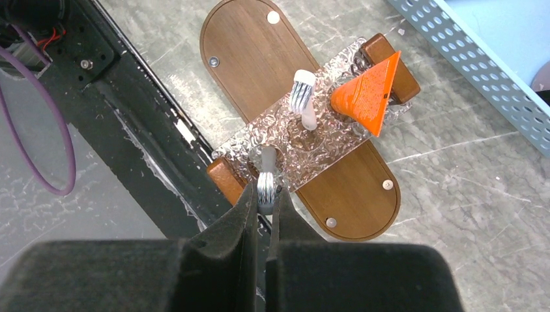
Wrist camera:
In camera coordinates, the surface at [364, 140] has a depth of two hundred forty-nine millimetres.
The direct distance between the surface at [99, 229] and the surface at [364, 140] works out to three hundred sixty-six millimetres.
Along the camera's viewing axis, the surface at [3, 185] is three hundred ninety-two millimetres out.
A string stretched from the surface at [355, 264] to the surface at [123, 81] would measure three hundred eighty-nine millimetres.
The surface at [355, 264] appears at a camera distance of thirty-two millimetres.
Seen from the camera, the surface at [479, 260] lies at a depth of three hundred forty millimetres.
